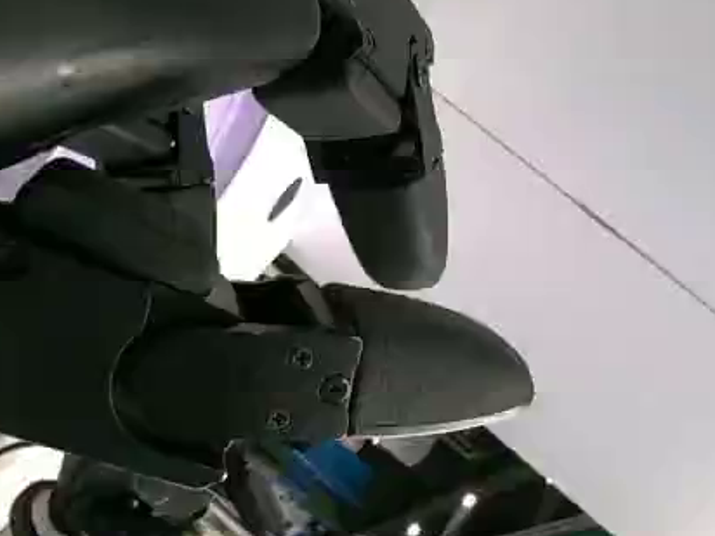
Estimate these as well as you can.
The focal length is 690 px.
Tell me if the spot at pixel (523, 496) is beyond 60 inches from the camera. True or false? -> true
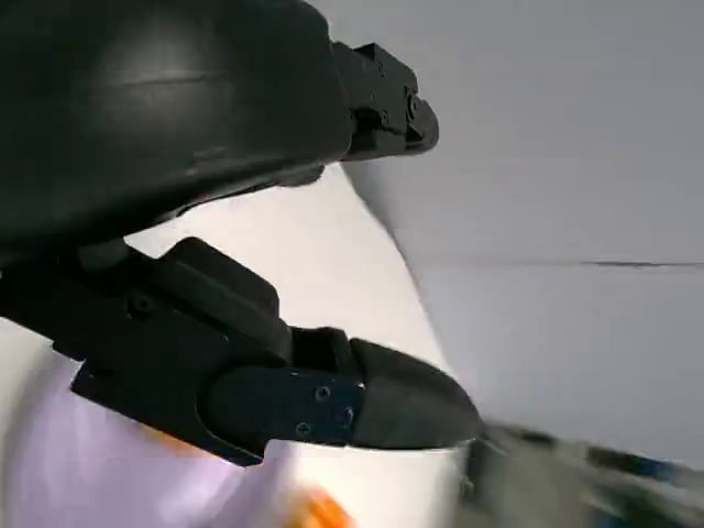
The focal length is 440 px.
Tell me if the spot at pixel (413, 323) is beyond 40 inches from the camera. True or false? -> false
